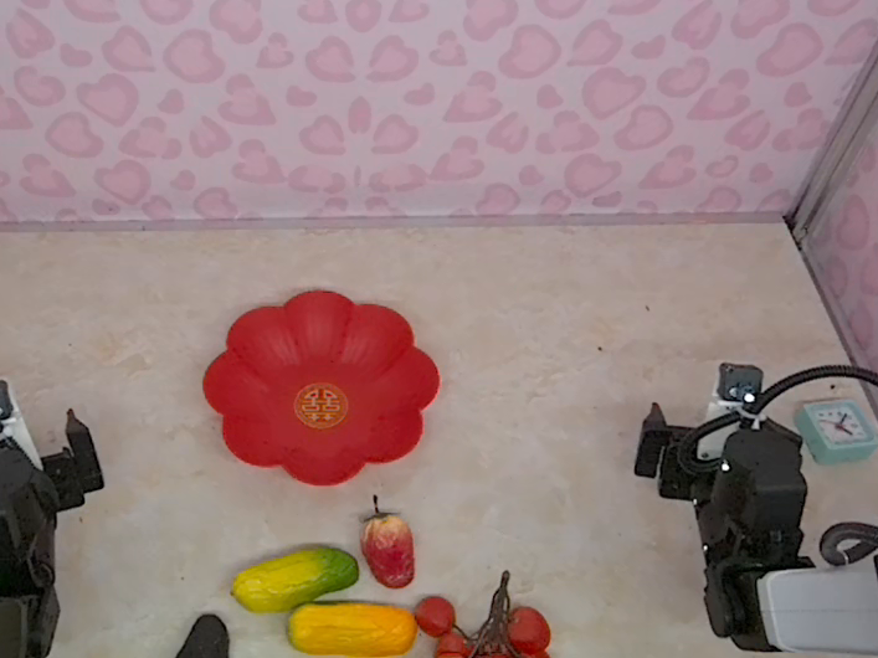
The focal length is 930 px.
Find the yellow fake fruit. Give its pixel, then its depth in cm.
(318, 631), 85.2 cm
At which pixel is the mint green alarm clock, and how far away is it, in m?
(835, 432), 1.001 m
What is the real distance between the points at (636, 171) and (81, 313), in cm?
73.6
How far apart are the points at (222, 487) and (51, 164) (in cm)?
49.2
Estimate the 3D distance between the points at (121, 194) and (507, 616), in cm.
72.6
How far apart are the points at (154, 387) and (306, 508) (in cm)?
23.2
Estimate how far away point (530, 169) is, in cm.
121.2
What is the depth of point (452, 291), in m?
1.161
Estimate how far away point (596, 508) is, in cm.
97.0
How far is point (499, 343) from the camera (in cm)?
110.5
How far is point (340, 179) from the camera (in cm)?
121.6
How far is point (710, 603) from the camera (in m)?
0.737
